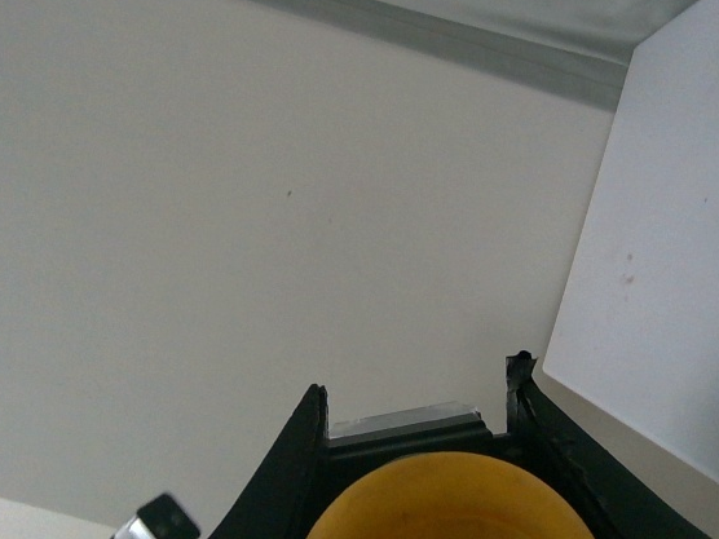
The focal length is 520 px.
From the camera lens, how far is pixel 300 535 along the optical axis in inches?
2.72

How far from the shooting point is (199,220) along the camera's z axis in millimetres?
689

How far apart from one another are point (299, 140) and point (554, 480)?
65.8 cm

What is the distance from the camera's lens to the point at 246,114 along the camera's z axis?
0.69 meters

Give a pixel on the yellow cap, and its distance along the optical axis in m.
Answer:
(448, 517), 0.061 m

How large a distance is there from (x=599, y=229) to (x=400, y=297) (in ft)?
0.92

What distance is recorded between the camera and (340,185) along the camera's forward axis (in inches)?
27.54

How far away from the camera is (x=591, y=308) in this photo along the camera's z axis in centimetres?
64.6

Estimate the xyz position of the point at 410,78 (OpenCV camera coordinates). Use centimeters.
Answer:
(6.9, -26.0, 70.2)

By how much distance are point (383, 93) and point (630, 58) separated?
350 millimetres

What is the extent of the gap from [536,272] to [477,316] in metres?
0.10

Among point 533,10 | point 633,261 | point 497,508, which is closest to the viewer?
point 497,508

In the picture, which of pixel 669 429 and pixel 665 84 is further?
pixel 665 84

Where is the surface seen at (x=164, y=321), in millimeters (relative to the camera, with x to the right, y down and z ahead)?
(-262, 70, 688)

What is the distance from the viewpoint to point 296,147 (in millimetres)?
695

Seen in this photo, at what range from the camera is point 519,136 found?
714mm

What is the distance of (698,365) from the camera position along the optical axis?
0.44 metres

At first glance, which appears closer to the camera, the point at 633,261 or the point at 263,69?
the point at 633,261
